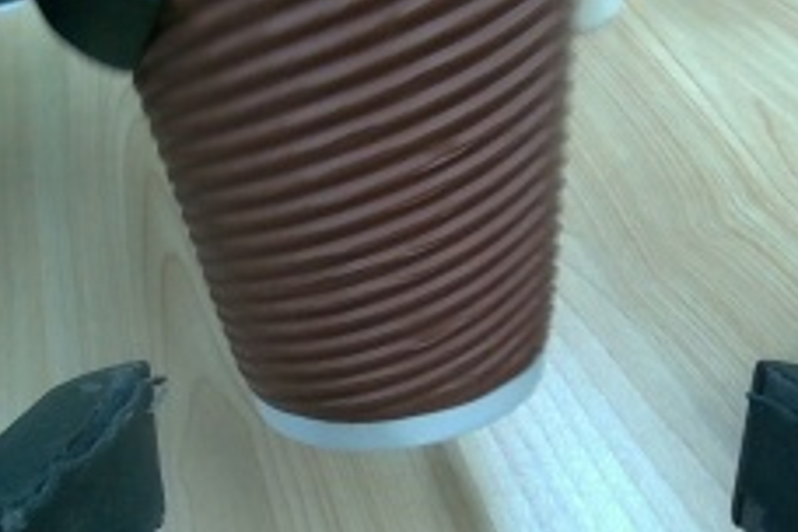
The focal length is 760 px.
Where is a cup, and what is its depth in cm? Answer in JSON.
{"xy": [362, 173], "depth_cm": 10.2}
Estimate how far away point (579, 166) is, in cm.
27.3
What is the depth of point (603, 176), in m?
0.269
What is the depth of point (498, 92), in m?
0.100
